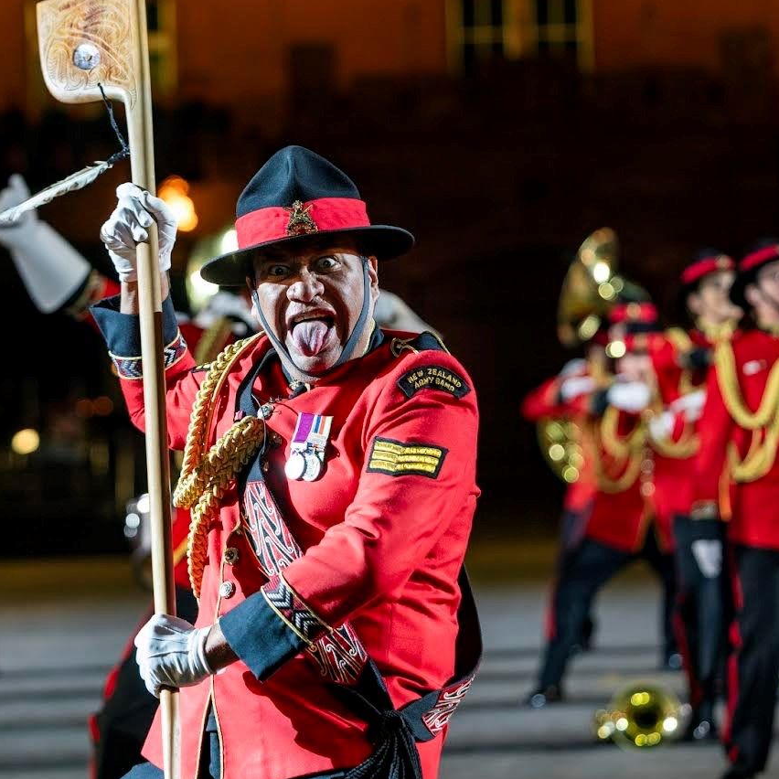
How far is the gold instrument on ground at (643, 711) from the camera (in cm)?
1739.1
